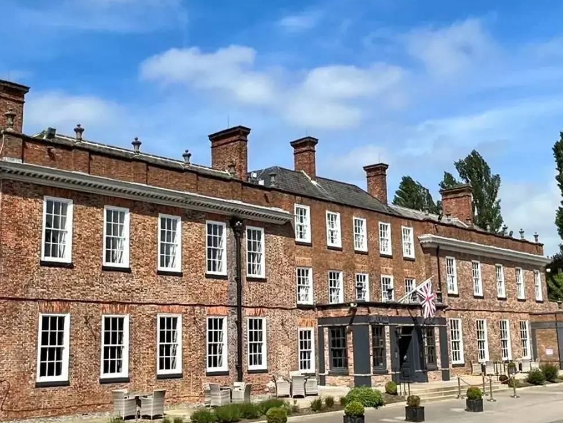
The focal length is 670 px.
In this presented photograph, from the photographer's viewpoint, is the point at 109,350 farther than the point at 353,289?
No

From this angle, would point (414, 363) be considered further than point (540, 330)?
No

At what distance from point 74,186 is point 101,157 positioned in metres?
1.51

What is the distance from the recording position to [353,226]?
3363 centimetres

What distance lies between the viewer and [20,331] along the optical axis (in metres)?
19.3

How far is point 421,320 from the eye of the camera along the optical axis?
104 ft

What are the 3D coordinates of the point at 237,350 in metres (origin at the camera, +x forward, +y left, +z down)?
(25.87, 1.70, 5.29)

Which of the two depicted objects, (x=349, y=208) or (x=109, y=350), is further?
(x=349, y=208)

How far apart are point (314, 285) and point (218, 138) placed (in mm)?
7955

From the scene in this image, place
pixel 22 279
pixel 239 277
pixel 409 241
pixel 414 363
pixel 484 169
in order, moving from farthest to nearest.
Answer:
1. pixel 484 169
2. pixel 409 241
3. pixel 414 363
4. pixel 239 277
5. pixel 22 279

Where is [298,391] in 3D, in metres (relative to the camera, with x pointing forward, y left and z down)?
(25.91, -0.63, 6.79)

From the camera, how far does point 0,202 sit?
19421 millimetres

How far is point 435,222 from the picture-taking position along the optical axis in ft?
126

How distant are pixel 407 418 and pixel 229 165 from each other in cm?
1317

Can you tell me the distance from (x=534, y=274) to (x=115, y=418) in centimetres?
3477

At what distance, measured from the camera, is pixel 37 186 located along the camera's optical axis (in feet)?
66.5

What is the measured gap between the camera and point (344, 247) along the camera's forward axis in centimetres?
3284

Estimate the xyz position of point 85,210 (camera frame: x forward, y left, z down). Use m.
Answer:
(21.42, 6.28, -0.03)

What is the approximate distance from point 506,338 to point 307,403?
21602mm

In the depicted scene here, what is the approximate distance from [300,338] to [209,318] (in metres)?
6.21

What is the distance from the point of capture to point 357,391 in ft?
78.3

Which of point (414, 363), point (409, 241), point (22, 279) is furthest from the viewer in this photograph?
point (409, 241)

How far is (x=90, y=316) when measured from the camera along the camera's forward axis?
21017mm
